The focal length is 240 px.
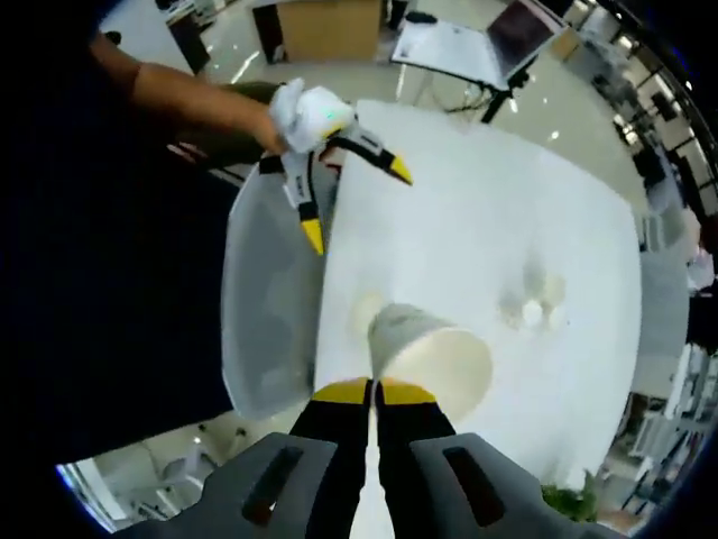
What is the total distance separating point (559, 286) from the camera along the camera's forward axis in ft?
1.190

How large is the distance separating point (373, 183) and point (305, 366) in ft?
1.246

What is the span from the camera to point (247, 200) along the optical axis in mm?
296

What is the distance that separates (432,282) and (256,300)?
304 millimetres

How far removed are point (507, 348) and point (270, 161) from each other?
53.1 centimetres

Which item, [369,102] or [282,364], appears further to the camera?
[369,102]

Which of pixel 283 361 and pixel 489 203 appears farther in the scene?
pixel 489 203

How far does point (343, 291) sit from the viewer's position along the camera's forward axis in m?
0.419

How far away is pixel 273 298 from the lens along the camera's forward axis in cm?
35.8

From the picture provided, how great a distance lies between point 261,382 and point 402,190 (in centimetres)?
42.9

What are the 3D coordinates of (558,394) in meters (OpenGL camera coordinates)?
(0.489, -0.317, -0.413)

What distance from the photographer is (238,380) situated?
0.272 m

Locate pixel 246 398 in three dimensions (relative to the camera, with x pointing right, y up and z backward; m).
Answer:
(-0.177, -0.178, -0.273)

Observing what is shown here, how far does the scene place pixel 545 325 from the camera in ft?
1.172

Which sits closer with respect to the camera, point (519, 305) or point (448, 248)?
point (519, 305)

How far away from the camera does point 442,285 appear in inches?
16.96

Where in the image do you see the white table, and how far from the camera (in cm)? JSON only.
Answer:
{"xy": [481, 236], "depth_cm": 44.9}

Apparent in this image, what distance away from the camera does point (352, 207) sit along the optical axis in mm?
440

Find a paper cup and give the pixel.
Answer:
(432, 356)
